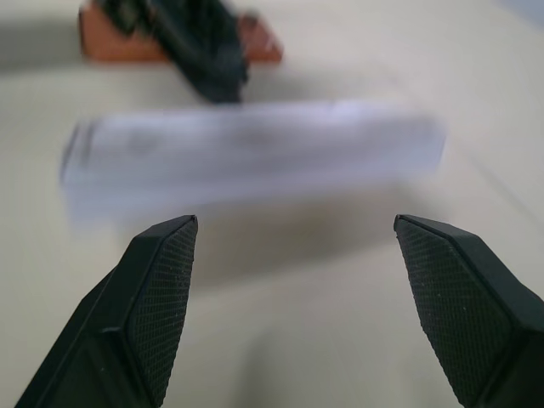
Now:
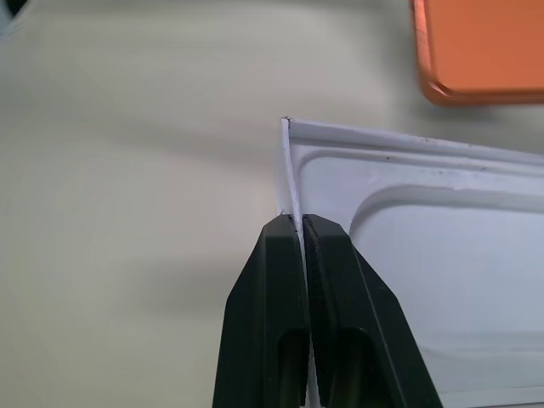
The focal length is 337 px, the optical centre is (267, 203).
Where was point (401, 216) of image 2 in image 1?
[170, 145]
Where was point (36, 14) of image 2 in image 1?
out of view
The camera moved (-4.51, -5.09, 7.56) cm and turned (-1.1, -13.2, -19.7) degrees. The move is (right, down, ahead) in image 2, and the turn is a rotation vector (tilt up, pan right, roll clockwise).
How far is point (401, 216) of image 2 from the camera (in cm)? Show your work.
Match in image 1: (170, 145)
Lens distortion: small
Corrected for the turn = (170, 145) rotated by (1.1, 13.2, 19.7) degrees = (274, 125)
Shift in x = 274 - 401 = -127 px
Pixels from centre = 274 - 267 = 7 px
Depth = (focal length * move right - pixels from centre * move ahead) / shift = (337 * (-4.51) - 7 * 7.56) / (-127) = (-1519.87 - 52.92) / (-127) = -1572.79 / (-127) = 12.4 cm
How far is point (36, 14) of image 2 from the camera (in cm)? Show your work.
Match in image 1: out of view, so can't triangulate
Depth by eye ~ 17.3 cm
